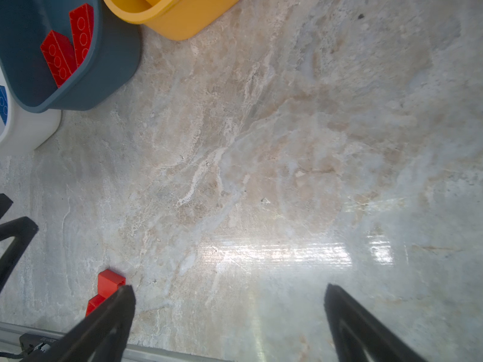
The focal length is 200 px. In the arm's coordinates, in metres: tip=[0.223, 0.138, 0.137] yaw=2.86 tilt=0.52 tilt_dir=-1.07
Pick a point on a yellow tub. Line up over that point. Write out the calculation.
Yellow tub: pixel (177, 19)
Where the gripper would land: (274, 220)
Offset right in the image ≈ -0.078 m
Offset up in the image ≈ 0.172 m
Image right, in the arm's axes = (cos(yaw), sin(yaw)) = (cos(2.86), sin(2.86)) = (-0.961, 0.278)
Image up, in the arm's axes = (-sin(yaw), cos(yaw)) = (-0.278, -0.961)
Move = offset right · image right + offset up · image up = -0.078 · (-0.961, 0.278) + 0.172 · (-0.278, -0.961) = (0.027, -0.187) m
Target = tip + move = (0.223, 0.138) + (0.027, -0.187) = (0.250, -0.049) m
Length of the move = √(0.027² + (-0.187)²) = 0.189 m
Already lined up (within 0.02 m)? 0.189 ≥ 0.02, so no
